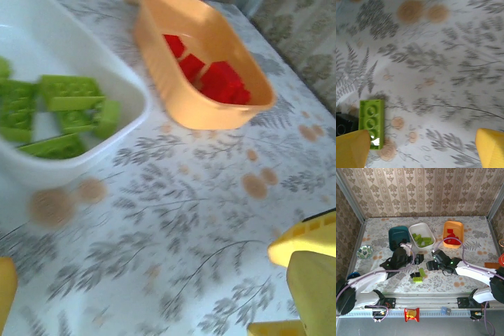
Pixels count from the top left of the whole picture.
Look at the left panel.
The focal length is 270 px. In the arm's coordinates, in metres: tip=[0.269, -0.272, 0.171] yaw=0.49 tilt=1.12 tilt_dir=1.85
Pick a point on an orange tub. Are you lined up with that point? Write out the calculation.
Orange tub: at (200, 115)
Spot straight below the gripper: (74, 322)
Offset right in the picture ≈ 0.116 m
Offset up in the picture ≈ 0.226 m
Picture right, in the arm's axes = (cos(yaw), sin(yaw)) = (cos(0.49), sin(0.49)) = (0.882, 0.471)
Picture up, in the arm's axes = (-sin(yaw), cos(yaw)) = (-0.471, 0.882)
Move = offset right · picture right + offset up · picture up = 0.116 · (0.882, 0.471) + 0.226 · (-0.471, 0.882) = (-0.004, 0.254) m
New position = tip + move = (0.269, -0.272) + (-0.004, 0.254) = (0.265, -0.018) m
Distance to move = √((-0.004)² + 0.254²) = 0.254 m
Lined up (within 0.02 m)? 0.254 ≥ 0.02, so no
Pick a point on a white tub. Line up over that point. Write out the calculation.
White tub: at (125, 115)
Spot straight below the gripper: (74, 322)
Offset right in the picture ≈ 0.022 m
Offset up in the picture ≈ 0.201 m
Picture right, in the arm's axes = (cos(yaw), sin(yaw)) = (cos(0.49), sin(0.49)) = (0.882, 0.471)
Picture up, in the arm's axes = (-sin(yaw), cos(yaw)) = (-0.471, 0.882)
Move = offset right · picture right + offset up · picture up = 0.022 · (0.882, 0.471) + 0.201 · (-0.471, 0.882) = (-0.075, 0.188) m
New position = tip + move = (0.269, -0.272) + (-0.075, 0.188) = (0.194, -0.084) m
Distance to move = √((-0.075)² + 0.188²) = 0.202 m
Lined up before moving (within 0.02 m)? 0.202 ≥ 0.02, so no
